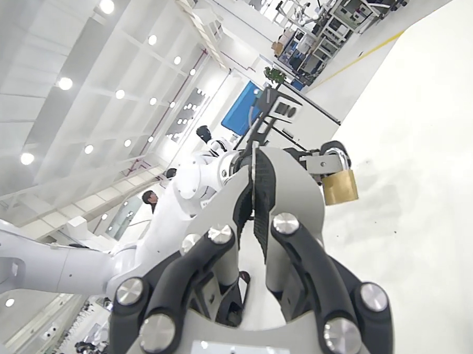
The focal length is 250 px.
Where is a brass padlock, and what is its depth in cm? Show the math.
Location: (340, 187)
Edge pixels: (323, 178), (353, 173)
Span in the image = √((353 - 323)² + (178 - 173)²) = 30 px
True span ≈ 3.2 cm
Depth = focal length × true span / span in the image = 250 × 3.2 / 30 = 26.7 cm
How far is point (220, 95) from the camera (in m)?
6.313
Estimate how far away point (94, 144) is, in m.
4.818
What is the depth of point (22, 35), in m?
2.577
